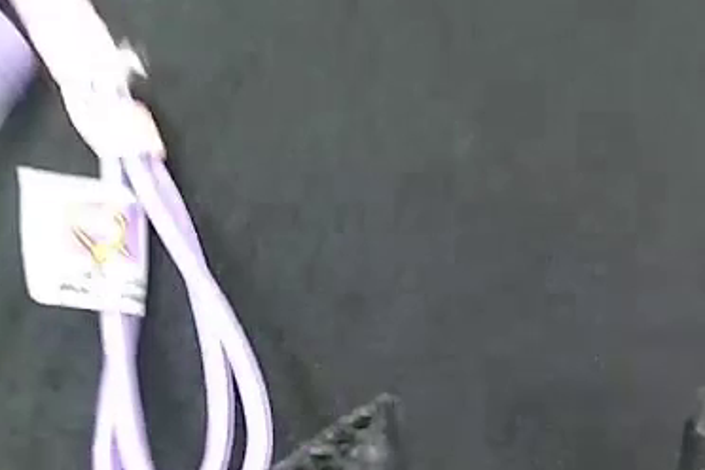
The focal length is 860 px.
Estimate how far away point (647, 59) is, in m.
0.249
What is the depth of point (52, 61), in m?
0.205
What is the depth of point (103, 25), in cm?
21.3
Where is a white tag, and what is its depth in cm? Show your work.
Position in the image: (82, 224)
Endpoints: (83, 177), (83, 307)
Size in the image = 307 − 177 = 130 px
Actual size ≈ 3.1 cm
Depth = focal length × actual size / size in the image = 860 × 3.1 / 130 = 20.5 cm
